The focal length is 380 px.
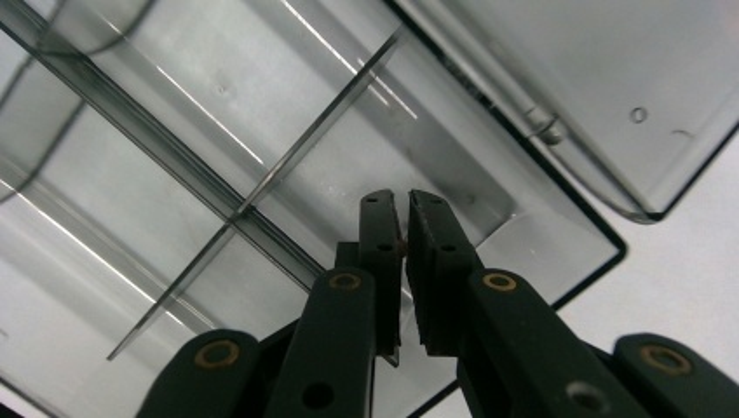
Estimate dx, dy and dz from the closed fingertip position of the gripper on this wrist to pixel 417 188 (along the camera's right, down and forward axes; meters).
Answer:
(0.006, -0.015, 0.002)

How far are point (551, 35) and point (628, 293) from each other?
85 millimetres

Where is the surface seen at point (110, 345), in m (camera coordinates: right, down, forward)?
(-0.094, 0.050, 0.138)

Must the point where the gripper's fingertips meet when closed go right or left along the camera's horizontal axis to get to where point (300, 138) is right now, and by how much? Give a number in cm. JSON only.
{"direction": "left", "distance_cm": 2.9}

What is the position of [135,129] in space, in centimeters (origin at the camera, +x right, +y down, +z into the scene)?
(-7.0, -2.4, 11.3)

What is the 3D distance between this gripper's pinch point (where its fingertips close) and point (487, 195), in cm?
3.0

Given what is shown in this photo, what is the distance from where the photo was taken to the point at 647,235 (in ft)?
0.381

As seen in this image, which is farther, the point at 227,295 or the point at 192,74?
the point at 227,295

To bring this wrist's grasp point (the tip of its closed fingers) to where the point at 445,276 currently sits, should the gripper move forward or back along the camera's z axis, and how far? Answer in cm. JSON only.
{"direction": "back", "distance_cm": 3.8}

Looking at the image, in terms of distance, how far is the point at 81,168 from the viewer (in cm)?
11.8

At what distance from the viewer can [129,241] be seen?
12.5 centimetres

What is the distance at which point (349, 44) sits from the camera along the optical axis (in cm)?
10.4

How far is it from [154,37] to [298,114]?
1.77 inches

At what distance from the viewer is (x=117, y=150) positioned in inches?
4.55

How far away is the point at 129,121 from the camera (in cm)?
11.3

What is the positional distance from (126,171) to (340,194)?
0.221 feet

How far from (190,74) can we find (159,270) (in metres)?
0.066

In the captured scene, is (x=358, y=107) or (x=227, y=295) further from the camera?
(x=227, y=295)

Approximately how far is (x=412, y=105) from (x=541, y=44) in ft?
0.124

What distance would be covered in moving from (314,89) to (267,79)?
0.54 inches

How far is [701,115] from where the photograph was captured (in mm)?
105

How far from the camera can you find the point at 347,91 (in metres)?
0.107

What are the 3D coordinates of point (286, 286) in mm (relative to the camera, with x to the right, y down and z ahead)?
(-27, 26, 127)

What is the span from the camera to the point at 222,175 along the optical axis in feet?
0.382
